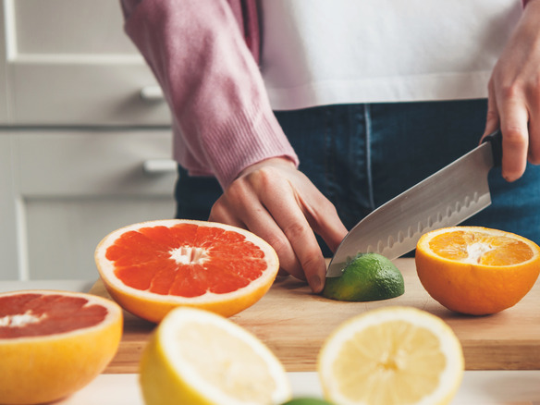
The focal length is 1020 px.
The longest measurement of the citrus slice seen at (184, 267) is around 11.7 centimeters.
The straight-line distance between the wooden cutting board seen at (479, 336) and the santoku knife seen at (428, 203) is 15.8 centimeters.
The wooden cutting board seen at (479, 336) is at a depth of 64.3 centimeters.
